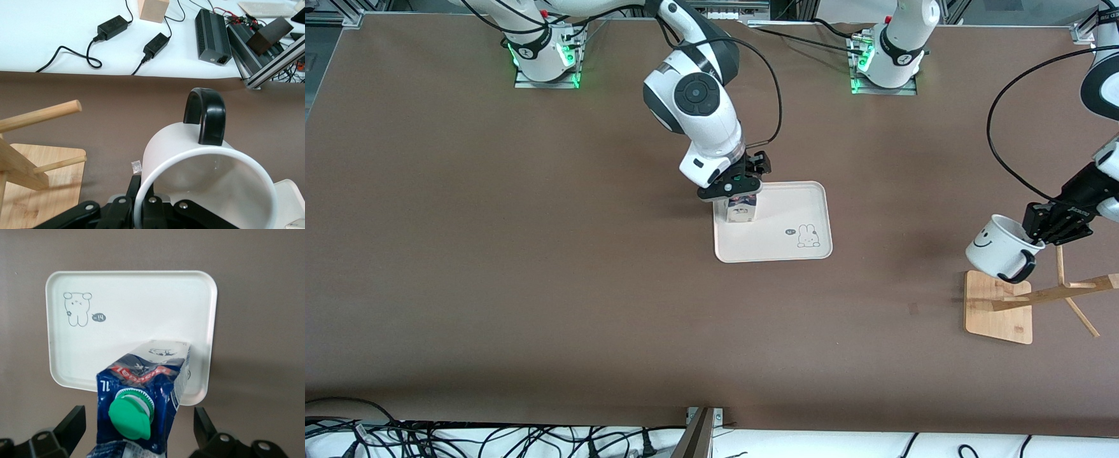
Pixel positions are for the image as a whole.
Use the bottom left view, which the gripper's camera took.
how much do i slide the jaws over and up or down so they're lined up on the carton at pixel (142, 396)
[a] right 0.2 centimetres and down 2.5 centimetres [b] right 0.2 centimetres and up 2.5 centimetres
b
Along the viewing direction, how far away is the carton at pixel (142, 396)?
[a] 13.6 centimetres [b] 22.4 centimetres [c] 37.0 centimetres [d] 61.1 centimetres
a
